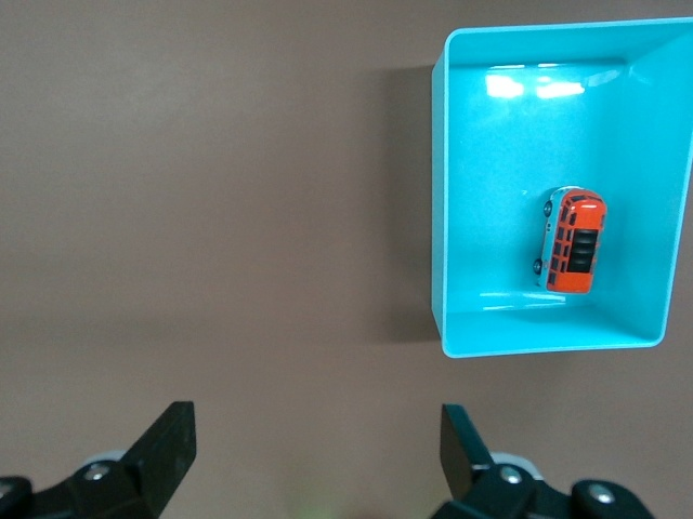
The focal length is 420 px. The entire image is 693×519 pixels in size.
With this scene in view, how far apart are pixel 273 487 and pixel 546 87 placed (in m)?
0.637

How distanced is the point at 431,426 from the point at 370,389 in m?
0.104

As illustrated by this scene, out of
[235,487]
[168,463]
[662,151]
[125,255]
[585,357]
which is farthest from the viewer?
[235,487]

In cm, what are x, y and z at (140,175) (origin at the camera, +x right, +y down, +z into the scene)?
(-24.6, -10.1, 49.0)

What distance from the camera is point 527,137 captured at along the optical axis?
49.0cm

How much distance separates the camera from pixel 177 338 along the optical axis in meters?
0.542

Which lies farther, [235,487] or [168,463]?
[235,487]

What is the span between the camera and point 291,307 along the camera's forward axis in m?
0.534

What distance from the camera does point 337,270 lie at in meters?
0.524

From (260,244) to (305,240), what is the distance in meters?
0.056

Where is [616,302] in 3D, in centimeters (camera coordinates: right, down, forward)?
(32.7, 5.0, 50.8)

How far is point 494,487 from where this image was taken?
100 millimetres

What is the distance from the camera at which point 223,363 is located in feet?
1.809

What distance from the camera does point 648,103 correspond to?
442 millimetres

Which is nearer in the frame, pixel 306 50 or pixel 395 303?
pixel 306 50

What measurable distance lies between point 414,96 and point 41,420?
2.113ft

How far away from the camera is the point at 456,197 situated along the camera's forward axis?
50.5 centimetres
